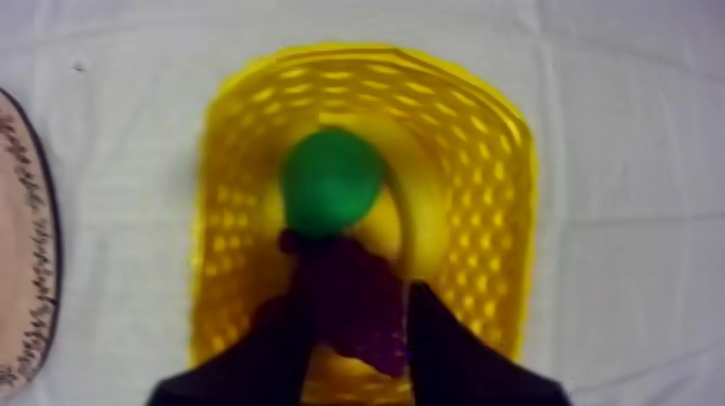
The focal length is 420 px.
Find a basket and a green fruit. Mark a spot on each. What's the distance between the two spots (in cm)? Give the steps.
Basket: at (481, 107), depth: about 22.8 cm
Green fruit: at (332, 181), depth: about 24.4 cm
Gap in the image plane: about 9.5 cm
Depth gap = 24.4 - 22.8 = 1.6 cm
Straight-line distance = sqrt(gap in the image plane^2 + depth gap^2) = sqrt(9.5^2 + 1.6^2) = 9.6 cm
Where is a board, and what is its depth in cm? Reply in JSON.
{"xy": [21, 259], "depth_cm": 25.2}
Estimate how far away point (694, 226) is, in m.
0.372
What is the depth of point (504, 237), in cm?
25.2
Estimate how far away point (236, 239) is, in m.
0.224
